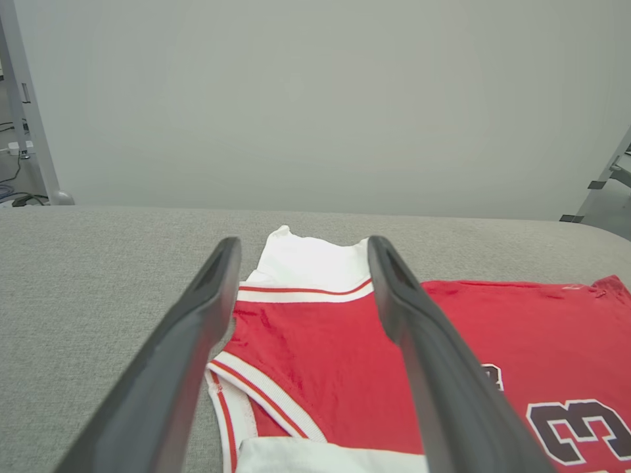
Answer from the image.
From where this photo was taken, how far away is the spot at pixel (x=20, y=265)? Use a full sentence.
The camera is separated from the spot at pixel (x=20, y=265) by 11.1 inches.

depth from camera for the spot at pixel (x=445, y=122)
Use a full sentence.
The picture puts the spot at pixel (x=445, y=122) at a depth of 25.0 inches.

Camera distance of the spot at pixel (x=370, y=217)? Use a full sentence.
The camera sees the spot at pixel (x=370, y=217) at a depth of 19.0 inches.

Report the depth value at the spot at pixel (x=225, y=376). Use a full sentence.
The range from the camera to the spot at pixel (x=225, y=376) is 8.5 inches.

